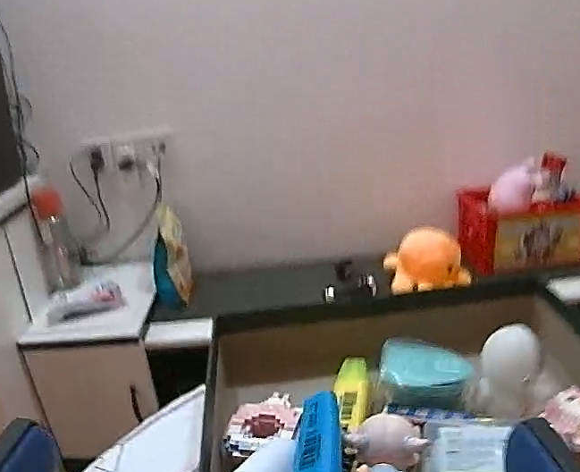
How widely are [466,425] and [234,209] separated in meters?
1.162

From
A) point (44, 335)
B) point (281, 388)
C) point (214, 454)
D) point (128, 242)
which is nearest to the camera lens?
point (214, 454)

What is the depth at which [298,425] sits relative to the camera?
320 millimetres

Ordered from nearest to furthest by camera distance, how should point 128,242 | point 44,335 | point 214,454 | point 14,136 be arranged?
point 214,454, point 44,335, point 14,136, point 128,242

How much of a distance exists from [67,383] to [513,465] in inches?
47.53

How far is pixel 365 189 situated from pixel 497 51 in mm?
518

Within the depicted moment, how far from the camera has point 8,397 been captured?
1025 mm

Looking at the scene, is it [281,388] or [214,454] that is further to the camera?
[281,388]

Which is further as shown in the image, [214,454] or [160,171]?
[160,171]

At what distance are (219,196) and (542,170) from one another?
34.35 inches

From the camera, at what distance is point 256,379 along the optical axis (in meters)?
0.427

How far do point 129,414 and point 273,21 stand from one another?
0.995m

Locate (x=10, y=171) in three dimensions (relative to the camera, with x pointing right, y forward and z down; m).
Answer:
(-0.688, 1.231, -0.167)

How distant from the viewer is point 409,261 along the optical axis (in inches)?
47.44

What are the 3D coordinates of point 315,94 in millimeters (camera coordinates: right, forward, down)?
(65, 1345, -354)

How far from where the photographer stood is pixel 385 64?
4.363 ft

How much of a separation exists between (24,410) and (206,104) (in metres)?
0.853

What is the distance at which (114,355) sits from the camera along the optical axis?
3.652ft

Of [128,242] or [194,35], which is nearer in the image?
[194,35]

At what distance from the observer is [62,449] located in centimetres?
121.3

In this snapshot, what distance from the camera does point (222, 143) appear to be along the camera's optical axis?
4.498ft

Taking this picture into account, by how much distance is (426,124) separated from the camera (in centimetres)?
137.9

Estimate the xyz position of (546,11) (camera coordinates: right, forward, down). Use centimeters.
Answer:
(69.7, 129.5, -61.6)
